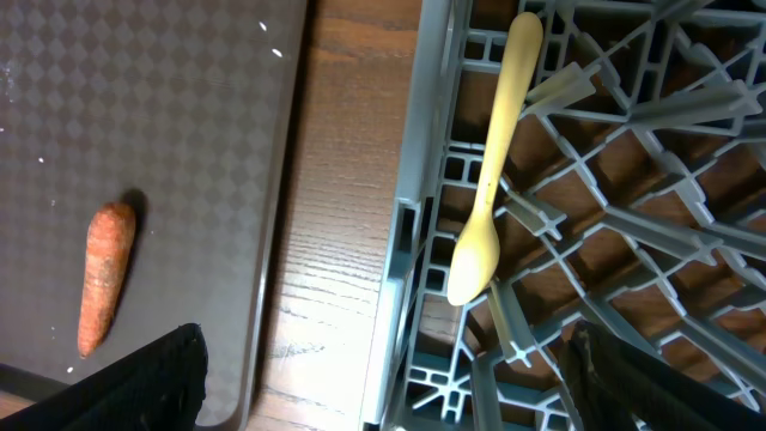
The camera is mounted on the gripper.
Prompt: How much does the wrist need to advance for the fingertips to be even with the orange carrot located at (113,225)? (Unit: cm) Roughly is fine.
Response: About 16 cm.

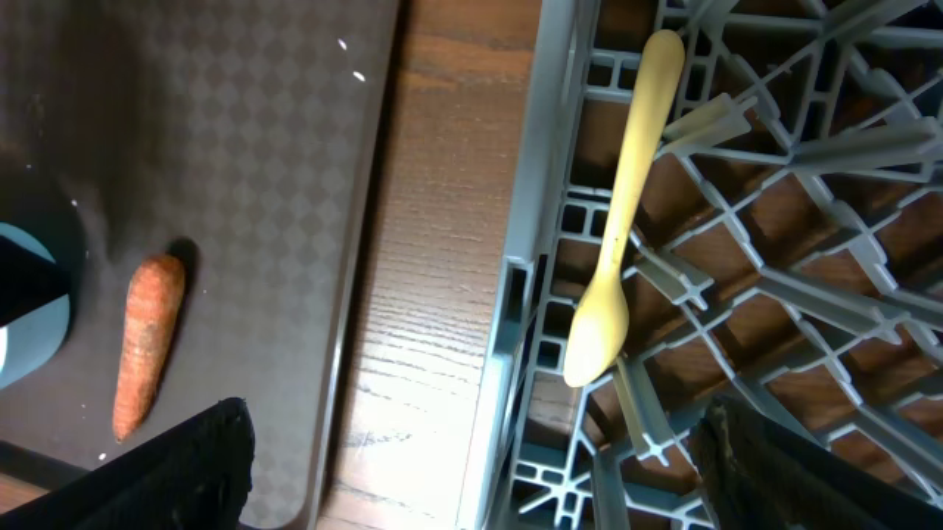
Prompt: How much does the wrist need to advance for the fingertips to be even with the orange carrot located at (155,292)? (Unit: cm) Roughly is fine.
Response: About 16 cm.

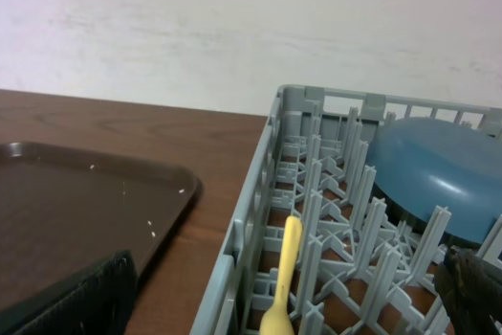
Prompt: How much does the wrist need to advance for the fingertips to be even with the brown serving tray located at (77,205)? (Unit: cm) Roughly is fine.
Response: About 22 cm.

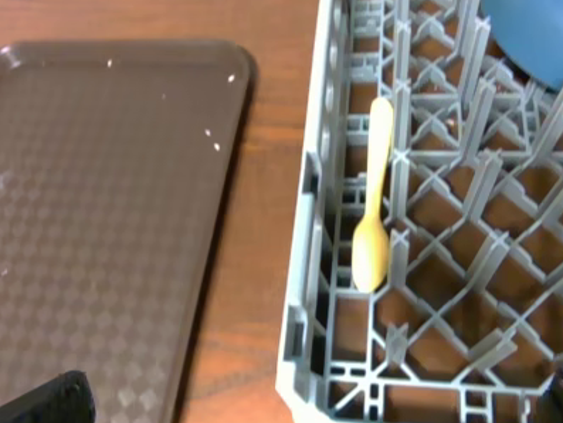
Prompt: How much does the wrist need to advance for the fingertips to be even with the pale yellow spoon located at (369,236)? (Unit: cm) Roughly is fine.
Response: About 22 cm.

